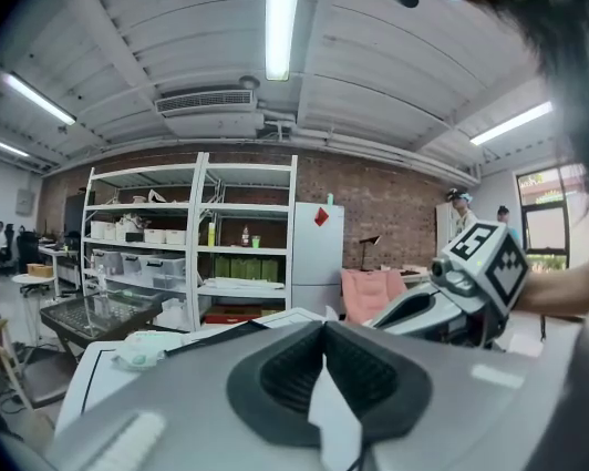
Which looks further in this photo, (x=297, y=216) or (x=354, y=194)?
(x=354, y=194)

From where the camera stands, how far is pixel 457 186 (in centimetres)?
256.1

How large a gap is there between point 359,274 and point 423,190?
2.306 metres

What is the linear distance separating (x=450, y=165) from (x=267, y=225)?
3897 millimetres

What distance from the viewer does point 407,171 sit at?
8.189ft

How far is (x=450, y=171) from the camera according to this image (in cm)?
218.5

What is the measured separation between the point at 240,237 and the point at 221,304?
0.931 metres

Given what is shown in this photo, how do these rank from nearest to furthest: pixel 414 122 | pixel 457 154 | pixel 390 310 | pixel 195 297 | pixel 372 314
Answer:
pixel 390 310
pixel 372 314
pixel 195 297
pixel 414 122
pixel 457 154

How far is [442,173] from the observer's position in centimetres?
226.5

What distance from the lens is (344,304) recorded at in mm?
1369

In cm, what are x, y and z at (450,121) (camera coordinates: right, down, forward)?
(202.3, -158.5, 141.1)

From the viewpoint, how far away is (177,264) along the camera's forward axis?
4.969 ft

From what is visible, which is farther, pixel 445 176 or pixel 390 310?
pixel 445 176

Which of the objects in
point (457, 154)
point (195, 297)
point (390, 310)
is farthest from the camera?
point (457, 154)

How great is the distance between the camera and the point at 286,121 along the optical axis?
77.12 inches

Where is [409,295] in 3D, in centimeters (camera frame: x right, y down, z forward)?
(14.7, 7.9, 17.9)

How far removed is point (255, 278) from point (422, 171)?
10.618 feet

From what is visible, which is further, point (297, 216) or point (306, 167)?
point (306, 167)

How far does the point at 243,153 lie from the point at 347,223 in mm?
1877

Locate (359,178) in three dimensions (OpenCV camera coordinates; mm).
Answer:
(1002, -902, 2430)

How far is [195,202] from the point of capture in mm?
1625

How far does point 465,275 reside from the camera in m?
0.118

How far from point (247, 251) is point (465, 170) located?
4.565m
